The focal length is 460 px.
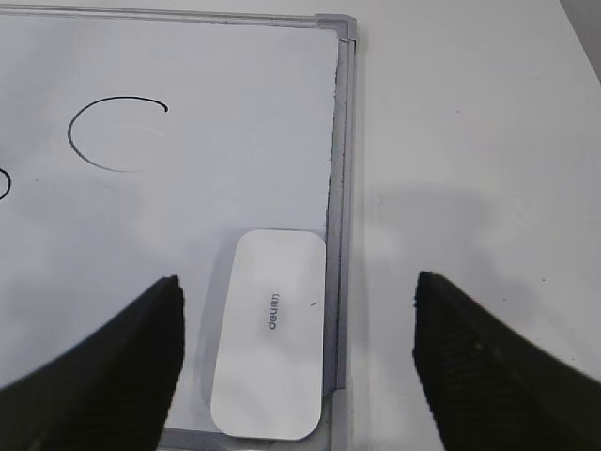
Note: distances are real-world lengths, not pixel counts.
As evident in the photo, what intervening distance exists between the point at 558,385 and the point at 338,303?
0.813ft

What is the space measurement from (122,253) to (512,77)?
403mm

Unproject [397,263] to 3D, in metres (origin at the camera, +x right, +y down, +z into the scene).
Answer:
(0.071, 0.041, 0.345)

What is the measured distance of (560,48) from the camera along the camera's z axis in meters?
0.50

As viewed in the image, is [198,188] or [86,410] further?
[198,188]

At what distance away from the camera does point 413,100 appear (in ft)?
1.47

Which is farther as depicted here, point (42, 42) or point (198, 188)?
point (42, 42)

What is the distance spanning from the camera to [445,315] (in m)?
0.10

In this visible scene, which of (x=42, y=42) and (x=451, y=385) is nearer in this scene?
(x=451, y=385)

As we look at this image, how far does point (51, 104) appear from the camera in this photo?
442mm

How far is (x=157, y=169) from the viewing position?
0.39 meters

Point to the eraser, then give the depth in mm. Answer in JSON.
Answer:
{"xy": [270, 333], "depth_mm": 272}

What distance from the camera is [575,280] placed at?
0.34 m

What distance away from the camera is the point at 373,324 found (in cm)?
31.7

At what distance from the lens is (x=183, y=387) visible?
0.29 m

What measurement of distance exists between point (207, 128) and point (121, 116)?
0.270 ft

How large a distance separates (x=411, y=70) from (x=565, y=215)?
205mm

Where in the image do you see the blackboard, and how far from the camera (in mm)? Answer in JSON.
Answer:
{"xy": [340, 169], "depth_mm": 394}

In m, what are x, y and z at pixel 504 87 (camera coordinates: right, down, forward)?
(0.200, -0.119, 0.459)
